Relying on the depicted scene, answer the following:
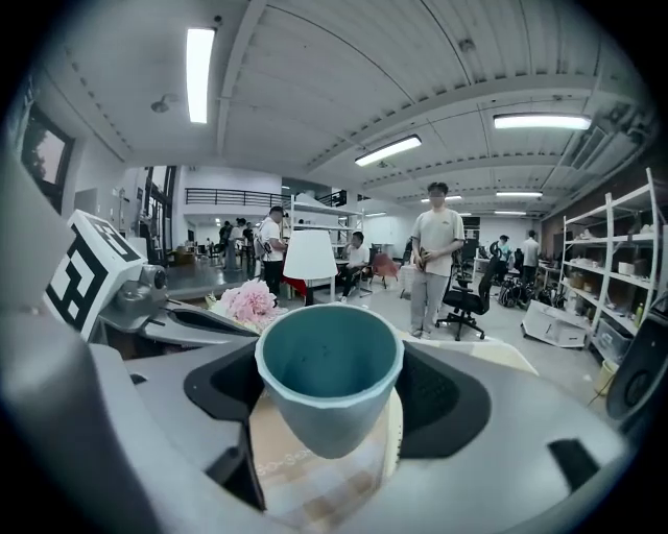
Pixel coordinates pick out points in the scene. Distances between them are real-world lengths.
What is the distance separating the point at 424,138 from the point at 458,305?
2651 mm

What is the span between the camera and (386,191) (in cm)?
496.8

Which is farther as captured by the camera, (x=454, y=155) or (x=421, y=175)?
(x=421, y=175)

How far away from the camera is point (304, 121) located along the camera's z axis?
6.046ft

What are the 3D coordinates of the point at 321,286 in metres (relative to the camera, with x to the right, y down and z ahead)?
(-0.288, 0.475, 3.514)

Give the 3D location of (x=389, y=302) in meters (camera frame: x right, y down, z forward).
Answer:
(1.020, 0.702, 2.793)

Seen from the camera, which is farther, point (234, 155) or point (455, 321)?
point (234, 155)

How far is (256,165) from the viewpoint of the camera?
2887 mm

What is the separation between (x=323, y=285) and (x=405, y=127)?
3317 millimetres

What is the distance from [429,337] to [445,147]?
3180mm

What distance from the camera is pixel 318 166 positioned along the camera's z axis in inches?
119.03

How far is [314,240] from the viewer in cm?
55.1

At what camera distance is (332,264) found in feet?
1.904

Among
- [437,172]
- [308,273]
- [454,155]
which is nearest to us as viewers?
[308,273]

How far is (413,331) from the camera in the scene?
1.725 meters

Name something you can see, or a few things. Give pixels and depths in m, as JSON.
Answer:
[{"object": "teal cup", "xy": [328, 364], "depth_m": 0.105}]

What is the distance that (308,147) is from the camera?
261.2 centimetres

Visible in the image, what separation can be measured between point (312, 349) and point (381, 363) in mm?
48
